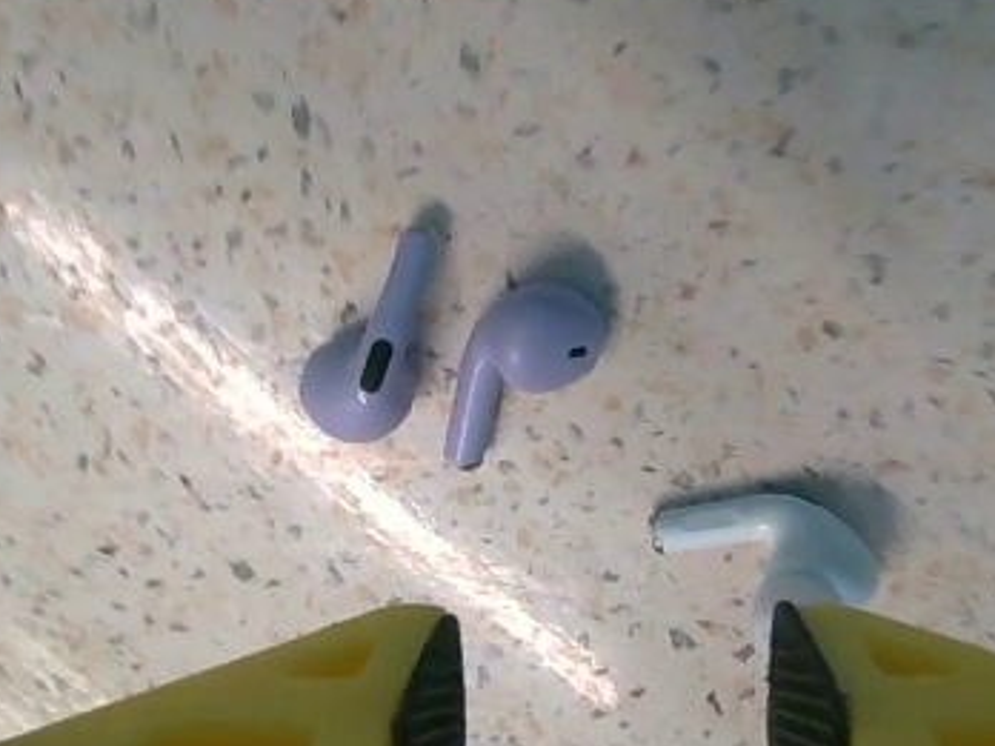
- If my eyes are on the whitish earbud at pixel (819, 561) and I'm where the camera is, should I glance right or left to spot the lavender earbud at pixel (361, 375)?
- Left.
- Turning the picture 90 degrees anticlockwise into portrait, which half would hold the whitish earbud at pixel (819, 561), the bottom or top?
- Top.
- In pixel coordinates with the origin at the top-left and y increasing downward, which has the smaller y value: the whitish earbud at pixel (819, 561) or the lavender earbud at pixel (361, 375)?
- The lavender earbud.
